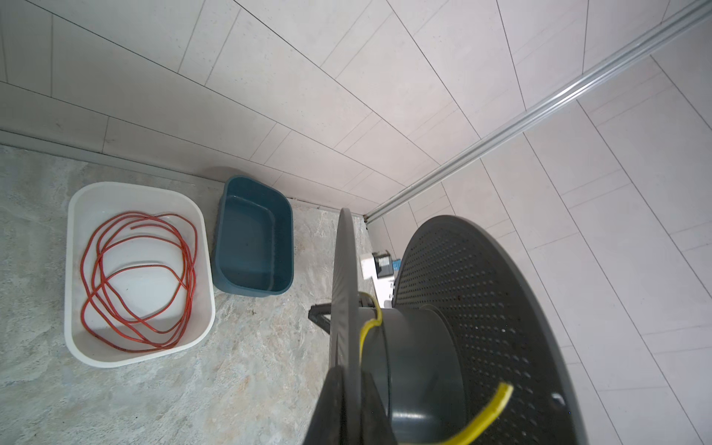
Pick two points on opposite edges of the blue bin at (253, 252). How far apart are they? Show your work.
Real span: about 25.1 cm
Edges: (249, 296), (262, 184)
Span in pixels = sqrt((262 - 249)^2 + (296 - 184)^2) = 113 px
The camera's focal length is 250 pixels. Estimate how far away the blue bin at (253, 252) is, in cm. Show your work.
Depth = focal length * real span / span in pixels = 250 * 25.1 / 113 = 55.5 cm
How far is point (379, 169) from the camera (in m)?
0.759
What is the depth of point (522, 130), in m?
0.711
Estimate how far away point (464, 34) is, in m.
0.439
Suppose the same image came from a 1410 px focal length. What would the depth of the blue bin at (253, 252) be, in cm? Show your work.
Depth = focal length * real span / span in pixels = 1410 * 25.1 / 113 = 313.2 cm
